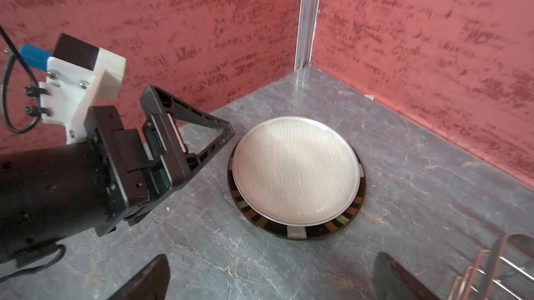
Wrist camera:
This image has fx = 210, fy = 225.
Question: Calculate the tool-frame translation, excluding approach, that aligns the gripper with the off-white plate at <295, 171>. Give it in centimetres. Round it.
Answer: 5 centimetres right, 10 centimetres down.

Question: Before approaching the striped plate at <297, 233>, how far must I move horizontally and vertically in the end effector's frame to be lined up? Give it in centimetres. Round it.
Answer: 4 centimetres right, 13 centimetres down.

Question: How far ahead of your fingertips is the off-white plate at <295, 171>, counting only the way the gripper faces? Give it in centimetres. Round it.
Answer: About 24 centimetres.

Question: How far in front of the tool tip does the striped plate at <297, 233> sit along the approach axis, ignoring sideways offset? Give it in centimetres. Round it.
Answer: About 14 centimetres.

